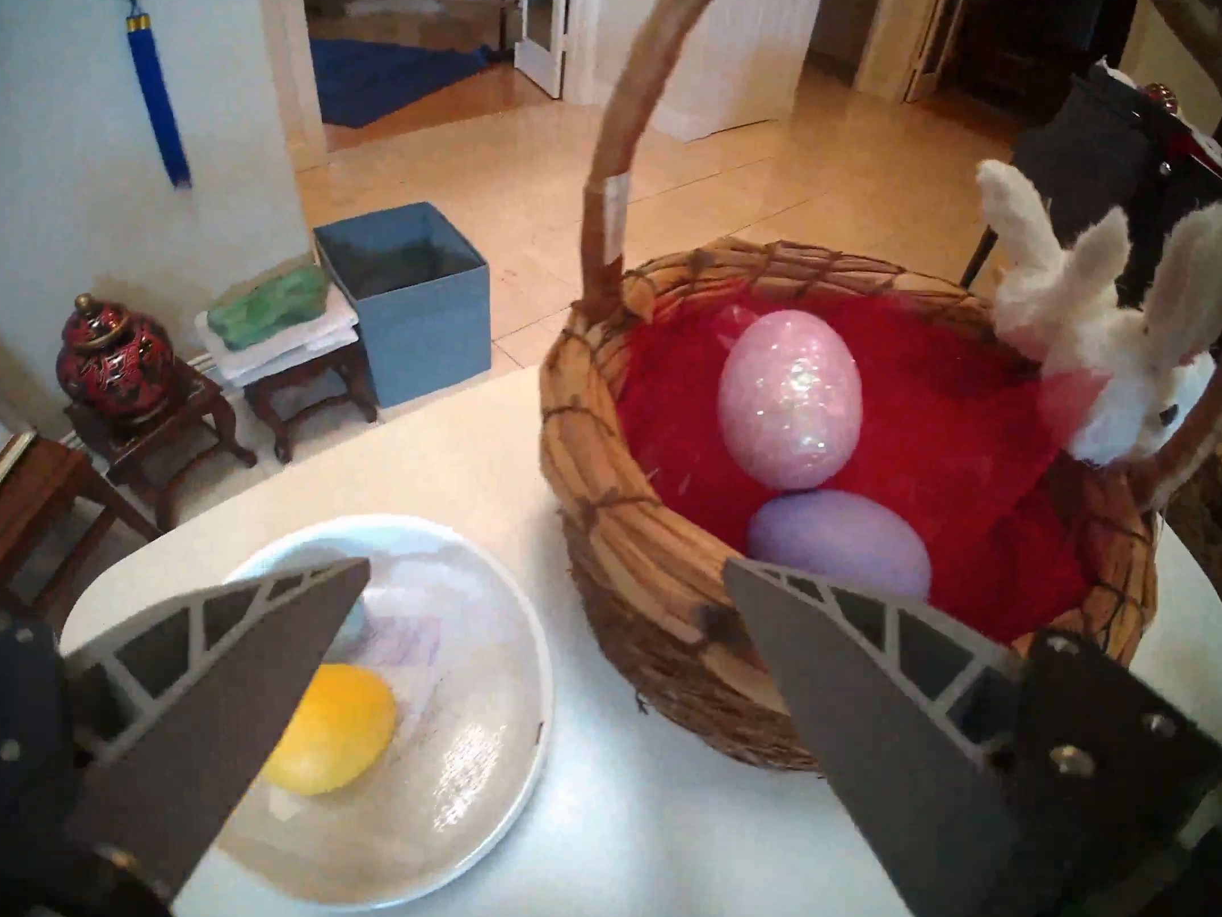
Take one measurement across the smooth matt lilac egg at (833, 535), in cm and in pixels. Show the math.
Real span ≈ 4.8 cm
Opposite edges: (753, 515), (929, 560)
Span in pixels = sqrt((929 - 753)^2 + (560 - 515)^2) = 182 px
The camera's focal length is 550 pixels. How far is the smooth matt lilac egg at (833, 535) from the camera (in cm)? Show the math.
Distance = focal length * real span / span in pixels = 550 * 4.8 / 182 = 14.5 cm
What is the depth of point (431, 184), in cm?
231.6
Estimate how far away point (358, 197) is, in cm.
221.5
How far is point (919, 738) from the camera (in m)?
0.059
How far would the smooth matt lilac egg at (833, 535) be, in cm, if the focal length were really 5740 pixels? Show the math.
Distance = focal length * real span / span in pixels = 5740 * 4.8 / 182 = 151.4 cm
